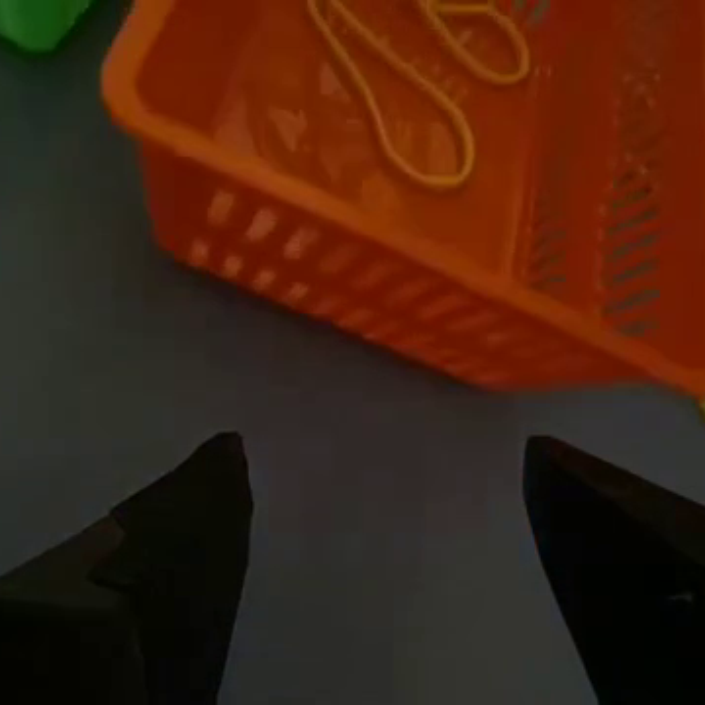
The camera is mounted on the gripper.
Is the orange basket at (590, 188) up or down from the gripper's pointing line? up
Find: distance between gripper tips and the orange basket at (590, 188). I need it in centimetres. 9.8 cm
